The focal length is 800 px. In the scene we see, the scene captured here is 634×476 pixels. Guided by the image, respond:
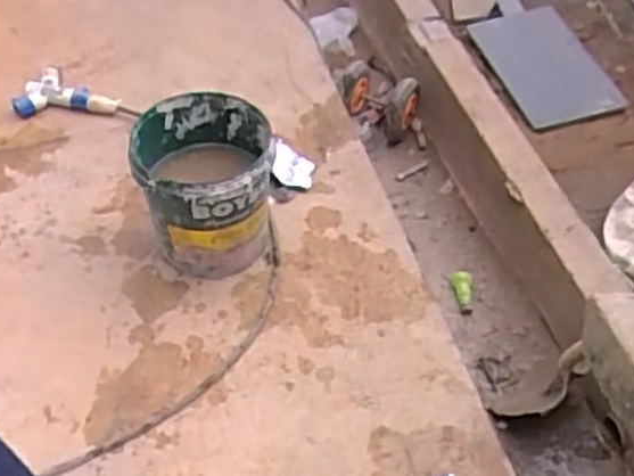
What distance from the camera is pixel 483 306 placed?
1962mm

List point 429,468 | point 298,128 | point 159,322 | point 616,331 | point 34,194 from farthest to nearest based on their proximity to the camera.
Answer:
point 298,128 > point 34,194 > point 159,322 > point 429,468 > point 616,331

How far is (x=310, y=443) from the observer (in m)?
1.512

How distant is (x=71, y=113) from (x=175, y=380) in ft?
2.621

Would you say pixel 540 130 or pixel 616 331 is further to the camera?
pixel 540 130

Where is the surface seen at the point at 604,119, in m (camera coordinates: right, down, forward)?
(0.764, -0.316, 2.114)

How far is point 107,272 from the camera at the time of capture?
1774 millimetres

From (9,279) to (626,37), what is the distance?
6.016ft

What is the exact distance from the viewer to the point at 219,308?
171.6 centimetres

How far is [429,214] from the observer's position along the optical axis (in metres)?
2.143

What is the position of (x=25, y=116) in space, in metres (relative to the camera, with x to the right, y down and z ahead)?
(-0.725, -0.302, 1.984)

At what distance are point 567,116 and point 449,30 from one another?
41.8 centimetres

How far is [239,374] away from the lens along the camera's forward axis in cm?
159.9

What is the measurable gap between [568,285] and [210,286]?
2.690 ft

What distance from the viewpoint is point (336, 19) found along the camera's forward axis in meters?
2.602

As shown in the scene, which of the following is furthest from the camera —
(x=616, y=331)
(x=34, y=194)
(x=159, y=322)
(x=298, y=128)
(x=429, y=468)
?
(x=298, y=128)

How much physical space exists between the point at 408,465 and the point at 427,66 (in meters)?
1.173

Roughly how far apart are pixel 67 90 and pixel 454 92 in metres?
1.028

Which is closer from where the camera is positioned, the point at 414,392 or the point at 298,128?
the point at 414,392

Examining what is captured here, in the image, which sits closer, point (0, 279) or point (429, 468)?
point (429, 468)

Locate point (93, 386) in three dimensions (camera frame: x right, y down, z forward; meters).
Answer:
(-0.449, 0.299, 1.604)

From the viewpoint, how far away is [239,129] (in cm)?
170.8

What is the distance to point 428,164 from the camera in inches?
87.90
